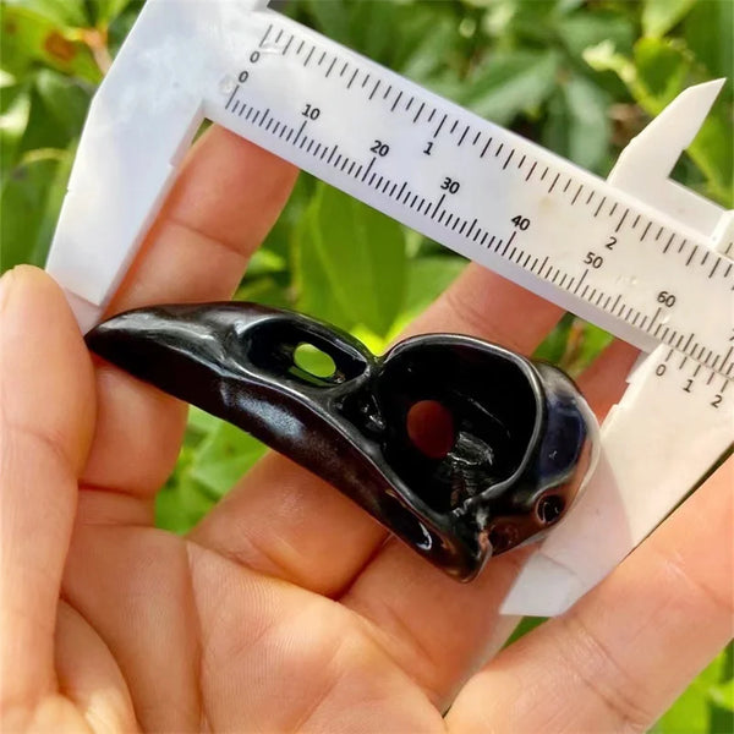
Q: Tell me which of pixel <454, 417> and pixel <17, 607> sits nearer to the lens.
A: pixel <17, 607>
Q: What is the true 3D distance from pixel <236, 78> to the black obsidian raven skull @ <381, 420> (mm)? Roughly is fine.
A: 47mm
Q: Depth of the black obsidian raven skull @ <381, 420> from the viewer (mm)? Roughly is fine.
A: 164mm
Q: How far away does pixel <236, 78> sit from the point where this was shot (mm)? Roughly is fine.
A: 169mm
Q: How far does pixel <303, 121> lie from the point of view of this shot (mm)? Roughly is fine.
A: 169mm
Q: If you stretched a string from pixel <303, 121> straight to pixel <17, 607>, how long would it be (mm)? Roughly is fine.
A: 68mm
